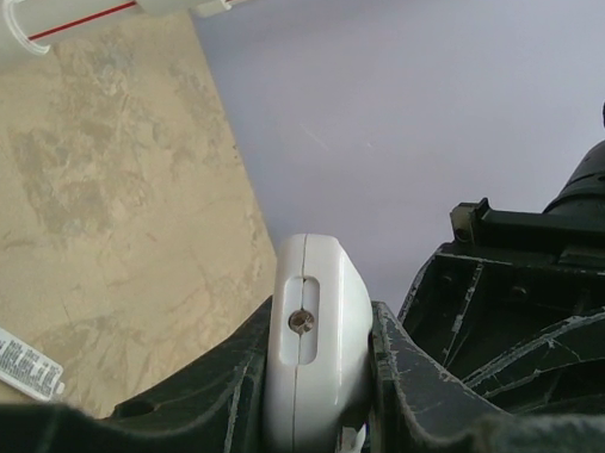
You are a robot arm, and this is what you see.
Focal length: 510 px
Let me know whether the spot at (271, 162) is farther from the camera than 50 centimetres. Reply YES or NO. YES
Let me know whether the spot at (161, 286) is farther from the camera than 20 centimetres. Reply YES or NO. YES
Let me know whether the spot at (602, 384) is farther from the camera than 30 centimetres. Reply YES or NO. NO
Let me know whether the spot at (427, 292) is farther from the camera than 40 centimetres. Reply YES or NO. NO
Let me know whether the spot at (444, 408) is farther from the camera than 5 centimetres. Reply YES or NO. YES
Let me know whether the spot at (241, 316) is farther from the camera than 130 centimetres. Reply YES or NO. NO
